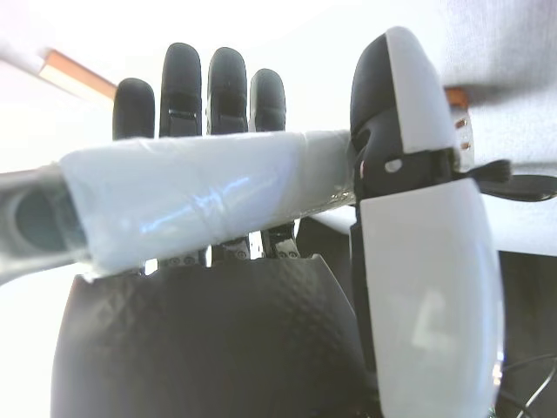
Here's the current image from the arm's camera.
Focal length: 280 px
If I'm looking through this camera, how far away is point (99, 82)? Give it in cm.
22.8 cm
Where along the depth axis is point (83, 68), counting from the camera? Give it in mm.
217 mm
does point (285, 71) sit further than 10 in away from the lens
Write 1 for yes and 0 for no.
0
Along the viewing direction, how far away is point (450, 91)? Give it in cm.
16.5 cm
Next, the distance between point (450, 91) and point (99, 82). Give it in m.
0.269 m
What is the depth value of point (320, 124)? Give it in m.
0.235 m
